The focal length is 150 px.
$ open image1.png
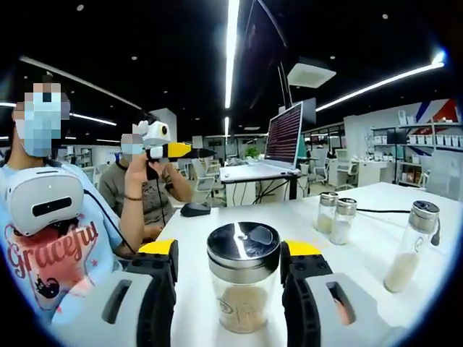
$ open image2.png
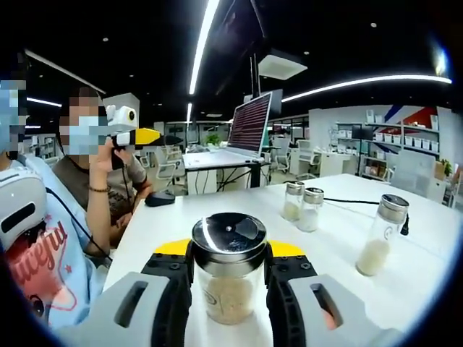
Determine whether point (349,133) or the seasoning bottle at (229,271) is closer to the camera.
seasoning bottle at (229,271)
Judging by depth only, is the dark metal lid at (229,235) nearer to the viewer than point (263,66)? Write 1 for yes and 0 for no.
1
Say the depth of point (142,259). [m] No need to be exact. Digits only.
0.2
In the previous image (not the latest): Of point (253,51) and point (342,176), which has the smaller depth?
point (253,51)
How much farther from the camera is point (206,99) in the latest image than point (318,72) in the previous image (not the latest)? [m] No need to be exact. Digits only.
2.6
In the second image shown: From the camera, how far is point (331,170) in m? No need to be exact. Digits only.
2.7
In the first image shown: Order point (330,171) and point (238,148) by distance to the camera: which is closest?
point (330,171)
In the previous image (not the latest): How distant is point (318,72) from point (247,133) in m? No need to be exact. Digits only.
3.1
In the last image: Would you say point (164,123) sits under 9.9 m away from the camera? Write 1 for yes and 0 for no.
1
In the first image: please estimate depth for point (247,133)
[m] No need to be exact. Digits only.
4.9
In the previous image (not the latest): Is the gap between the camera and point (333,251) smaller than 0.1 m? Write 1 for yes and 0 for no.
0
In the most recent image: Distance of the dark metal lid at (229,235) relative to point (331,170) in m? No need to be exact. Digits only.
3.4
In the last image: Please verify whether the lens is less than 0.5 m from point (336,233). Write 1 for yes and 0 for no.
1
